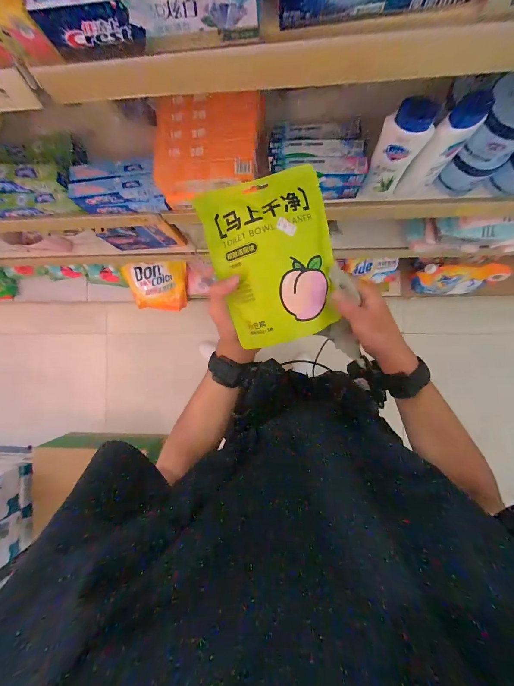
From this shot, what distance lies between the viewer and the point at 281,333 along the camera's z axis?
12.54 inches

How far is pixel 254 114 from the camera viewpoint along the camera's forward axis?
1.620 feet

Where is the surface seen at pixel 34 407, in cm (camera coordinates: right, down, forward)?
(-140.3, 40.7, 173.6)

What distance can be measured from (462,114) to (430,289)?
86.4 centimetres

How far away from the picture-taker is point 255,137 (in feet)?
1.683

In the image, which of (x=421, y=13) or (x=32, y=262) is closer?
(x=421, y=13)

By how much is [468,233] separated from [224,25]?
2.492 ft

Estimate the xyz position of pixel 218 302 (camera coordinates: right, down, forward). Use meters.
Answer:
(-0.045, -0.047, 0.317)

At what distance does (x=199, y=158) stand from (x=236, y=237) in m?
0.350

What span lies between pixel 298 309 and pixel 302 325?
2.0 cm

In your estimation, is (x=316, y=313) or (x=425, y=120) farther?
(x=425, y=120)

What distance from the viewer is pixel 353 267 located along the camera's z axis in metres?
1.152

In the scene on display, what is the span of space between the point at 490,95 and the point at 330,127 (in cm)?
23.8

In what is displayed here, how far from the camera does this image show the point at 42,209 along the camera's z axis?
0.641 metres

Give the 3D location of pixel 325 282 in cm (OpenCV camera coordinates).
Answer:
(7.9, -7.0, 31.8)

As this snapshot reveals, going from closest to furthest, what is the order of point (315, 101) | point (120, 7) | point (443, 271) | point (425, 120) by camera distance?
point (120, 7)
point (425, 120)
point (315, 101)
point (443, 271)

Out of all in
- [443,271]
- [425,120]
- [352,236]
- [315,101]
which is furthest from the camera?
[443,271]

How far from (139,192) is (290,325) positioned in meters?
0.507

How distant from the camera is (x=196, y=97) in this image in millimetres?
478

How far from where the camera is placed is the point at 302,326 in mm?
318

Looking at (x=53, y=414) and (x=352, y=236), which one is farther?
(x=53, y=414)

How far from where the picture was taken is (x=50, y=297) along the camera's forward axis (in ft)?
4.887

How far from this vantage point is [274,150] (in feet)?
1.752
